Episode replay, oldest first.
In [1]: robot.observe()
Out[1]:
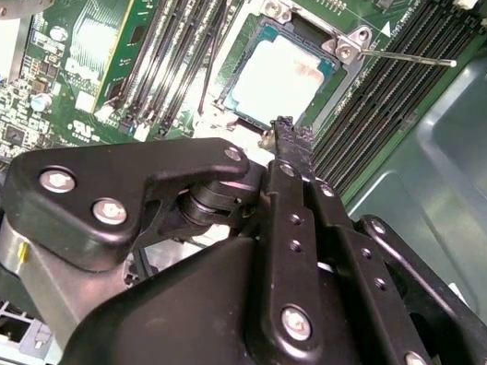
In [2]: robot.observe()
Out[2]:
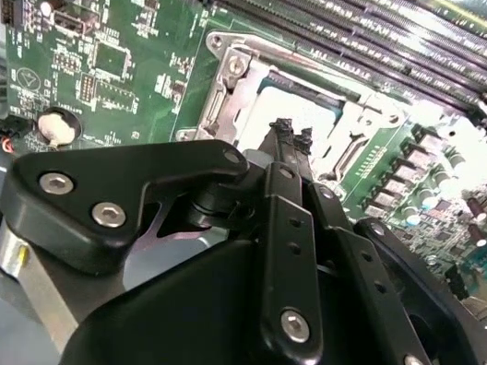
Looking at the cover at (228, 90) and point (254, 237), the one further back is the cover at (228, 90).
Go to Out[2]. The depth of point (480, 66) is 6.2 inches.
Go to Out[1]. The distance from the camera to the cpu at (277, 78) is 8.1 inches.
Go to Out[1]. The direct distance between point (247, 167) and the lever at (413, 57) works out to 3.8 inches.
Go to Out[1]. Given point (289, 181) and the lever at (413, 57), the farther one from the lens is the lever at (413, 57).
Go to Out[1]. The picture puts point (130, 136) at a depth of 9.3 inches.
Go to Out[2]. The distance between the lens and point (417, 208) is 8.3 inches.
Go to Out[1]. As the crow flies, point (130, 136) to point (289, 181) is 6.1 inches.
